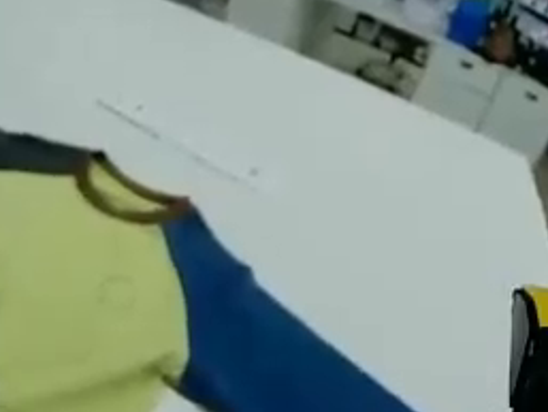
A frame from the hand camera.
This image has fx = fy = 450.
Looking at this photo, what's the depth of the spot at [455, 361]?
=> 0.426 meters.
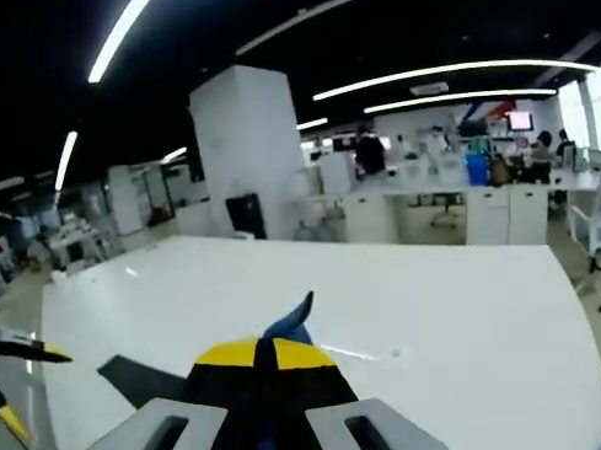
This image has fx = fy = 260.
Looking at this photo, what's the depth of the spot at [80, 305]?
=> 0.798 meters.
